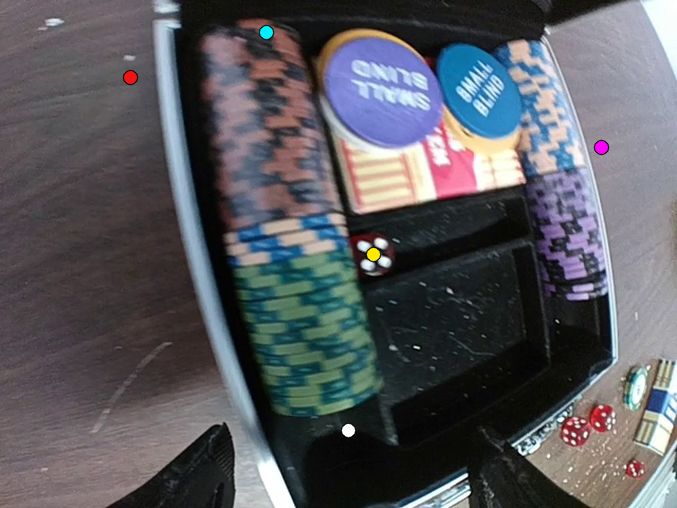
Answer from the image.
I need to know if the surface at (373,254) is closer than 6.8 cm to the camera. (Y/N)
N

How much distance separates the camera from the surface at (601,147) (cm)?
22.6

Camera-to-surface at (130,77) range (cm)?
12.0

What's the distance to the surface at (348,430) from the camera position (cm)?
13.5

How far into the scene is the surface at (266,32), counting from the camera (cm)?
9.7

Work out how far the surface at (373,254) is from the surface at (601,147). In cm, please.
23.4

